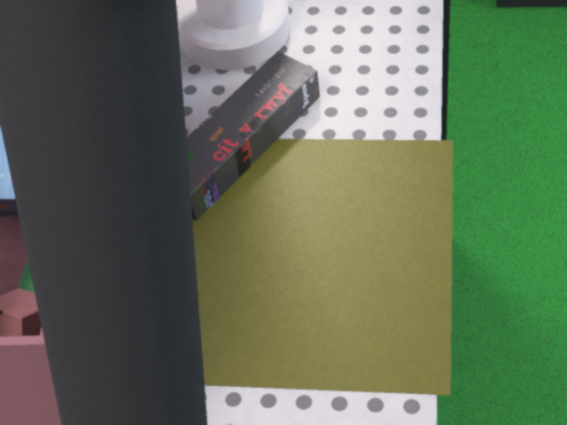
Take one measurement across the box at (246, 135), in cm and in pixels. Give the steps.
Actual size: about 5.7 cm
Edges: (218, 108), (263, 152)
Apparent size = sqrt((263 - 218)^2 + (152 - 108)^2) = 63 px
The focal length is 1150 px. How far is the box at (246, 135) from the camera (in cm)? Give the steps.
Depth = focal length * actual size / apparent size = 1150 * 5.7 / 63 = 104.0 cm
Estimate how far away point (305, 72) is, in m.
1.06
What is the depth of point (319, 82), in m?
1.10
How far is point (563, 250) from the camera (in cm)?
181.7
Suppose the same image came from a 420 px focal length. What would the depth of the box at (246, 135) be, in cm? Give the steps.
Depth = focal length * actual size / apparent size = 420 * 5.7 / 63 = 38.0 cm
